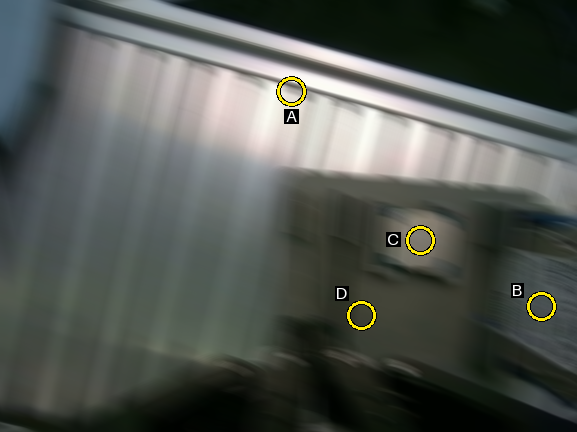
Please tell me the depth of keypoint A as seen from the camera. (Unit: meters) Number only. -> 0.283
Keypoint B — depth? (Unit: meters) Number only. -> 0.222
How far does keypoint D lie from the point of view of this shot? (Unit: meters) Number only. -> 0.282
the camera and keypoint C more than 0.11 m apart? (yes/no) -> yes
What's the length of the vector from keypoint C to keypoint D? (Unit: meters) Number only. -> 0.075
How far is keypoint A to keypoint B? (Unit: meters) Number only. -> 0.231
